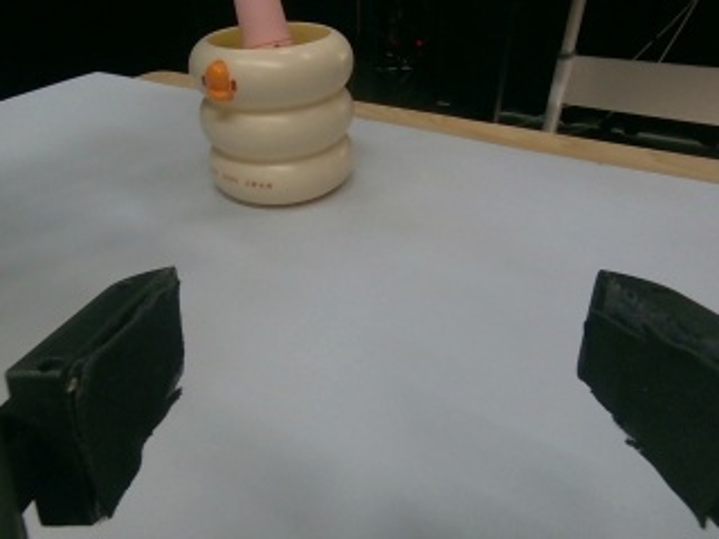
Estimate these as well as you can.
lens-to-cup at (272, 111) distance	28.7 centimetres
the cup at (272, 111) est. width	9.5 centimetres
